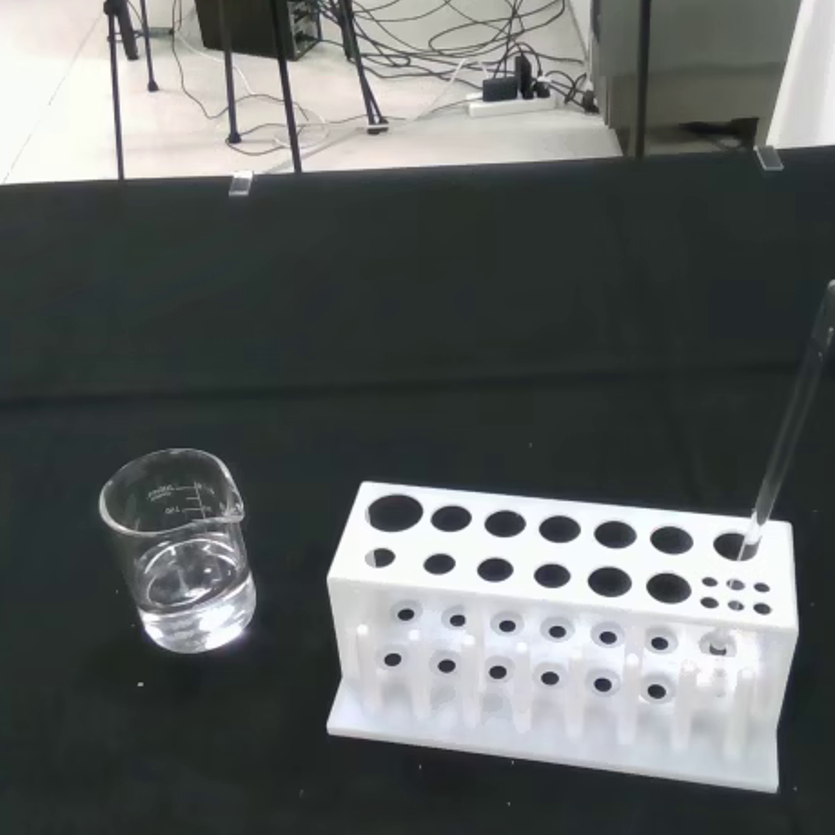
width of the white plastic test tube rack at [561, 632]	5.2 in
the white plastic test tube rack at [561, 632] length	8.9 in
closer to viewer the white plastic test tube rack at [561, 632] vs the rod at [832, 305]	The rod
